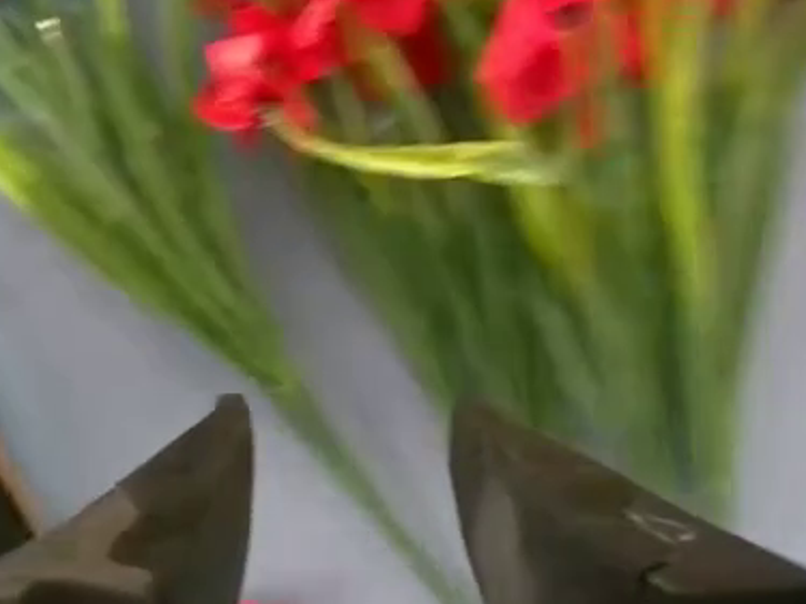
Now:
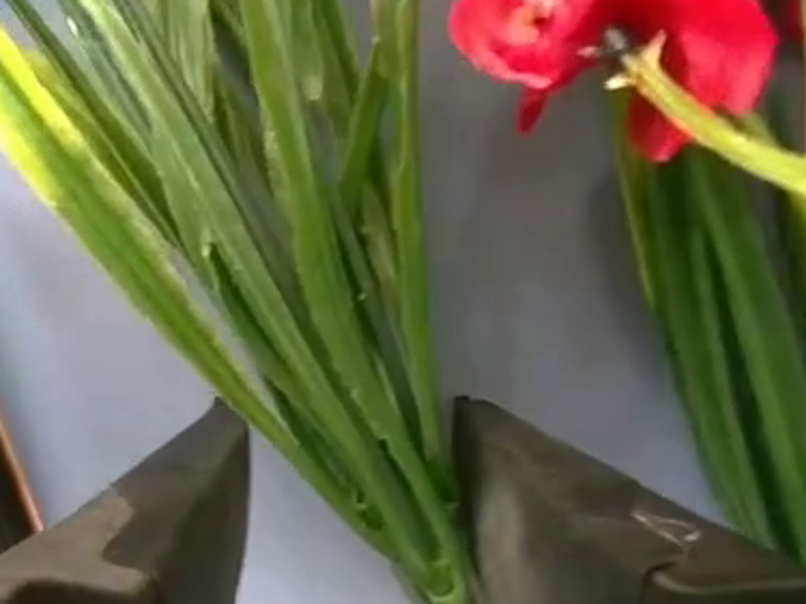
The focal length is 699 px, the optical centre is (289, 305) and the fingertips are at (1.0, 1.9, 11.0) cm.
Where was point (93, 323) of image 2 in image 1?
[26, 310]
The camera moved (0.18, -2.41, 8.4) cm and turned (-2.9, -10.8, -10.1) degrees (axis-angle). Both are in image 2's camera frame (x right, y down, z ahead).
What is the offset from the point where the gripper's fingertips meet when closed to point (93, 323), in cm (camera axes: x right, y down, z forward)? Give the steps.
In image 1: (26, 310)
Lens distortion: small
With the camera's turn undone = (26, 310) rotated by (2.9, 10.8, 10.1) degrees = (173, 243)
Shift in x = 173 - 93 = 80 px
Pixels from centre = 173 - 289 = -116 px
Depth = (focal length * move right - pixels from centre * move ahead) / shift = (699 * 0.18 - (-116) * 8.4) / 80 = (125.82 - (-974.4)) / 80 = 1100.22 / 80 = 13.8 cm
Right of the camera = (x - centre x) * depth / focal length = (93 - 289) * 13.8 / 699 = -3.9 cm
Down from the camera = (y - centre y) * depth / focal length = (323 - 305) * 13.8 / 699 = 0.4 cm
Offset = (right, down, depth) - fingertips = (-3.9, 0.4, 13.8) - (1.0, 1.9, 11.0) = (-4.9, -1.5, 2.8) cm
Would the fingertips close on that exact spot? no
